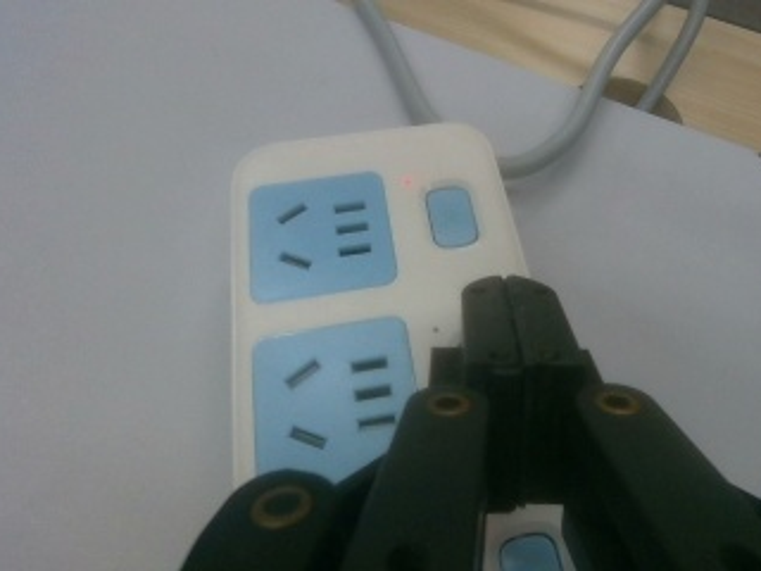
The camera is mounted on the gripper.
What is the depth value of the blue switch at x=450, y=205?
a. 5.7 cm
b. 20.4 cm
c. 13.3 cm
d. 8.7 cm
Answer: c
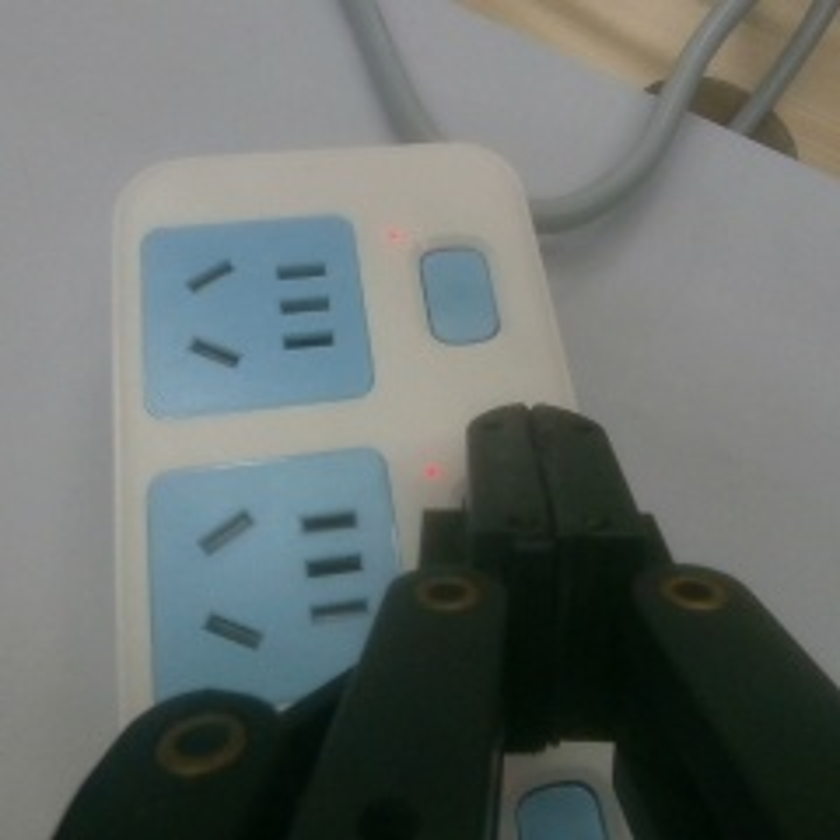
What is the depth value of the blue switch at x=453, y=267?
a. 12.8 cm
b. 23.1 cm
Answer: a
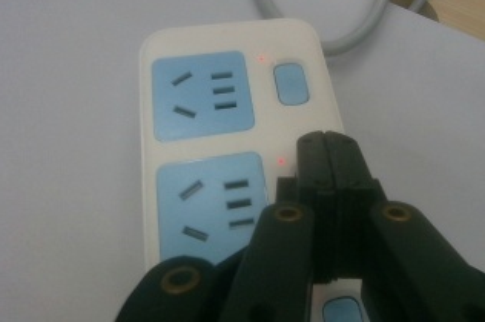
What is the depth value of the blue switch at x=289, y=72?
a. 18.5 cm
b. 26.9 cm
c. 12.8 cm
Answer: c
